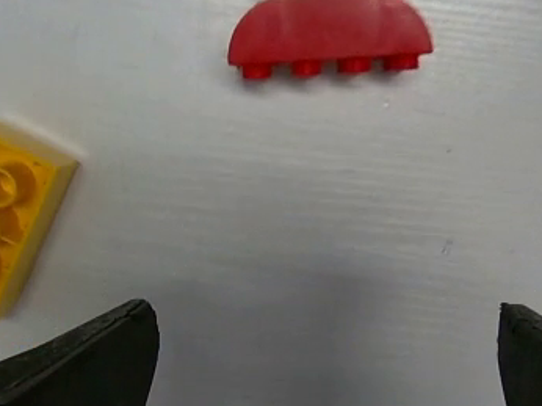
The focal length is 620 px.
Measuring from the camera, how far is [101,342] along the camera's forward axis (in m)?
0.120

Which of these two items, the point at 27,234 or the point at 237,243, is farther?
the point at 237,243

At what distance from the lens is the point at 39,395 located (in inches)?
3.84

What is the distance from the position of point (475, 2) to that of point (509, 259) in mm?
97

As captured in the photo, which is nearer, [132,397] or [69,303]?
[132,397]

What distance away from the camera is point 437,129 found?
0.225m

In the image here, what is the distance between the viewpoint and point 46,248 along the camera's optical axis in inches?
9.31

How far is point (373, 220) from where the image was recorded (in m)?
0.232

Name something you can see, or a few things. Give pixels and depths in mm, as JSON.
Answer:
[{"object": "red rounded brick", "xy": [329, 35], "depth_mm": 189}]

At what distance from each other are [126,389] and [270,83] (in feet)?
0.414

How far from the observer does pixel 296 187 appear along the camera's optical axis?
9.06 inches

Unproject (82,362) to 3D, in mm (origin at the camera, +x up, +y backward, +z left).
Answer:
(-29, -112, 33)

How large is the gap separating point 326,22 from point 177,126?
0.069 meters

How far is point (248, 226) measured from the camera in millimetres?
233

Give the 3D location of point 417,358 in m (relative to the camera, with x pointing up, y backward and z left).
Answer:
(-0.063, -0.241, -0.059)

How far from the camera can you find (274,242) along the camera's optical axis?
23.4 centimetres

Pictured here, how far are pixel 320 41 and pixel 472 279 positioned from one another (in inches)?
4.38

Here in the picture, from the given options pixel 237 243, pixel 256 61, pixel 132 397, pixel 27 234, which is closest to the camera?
pixel 132 397
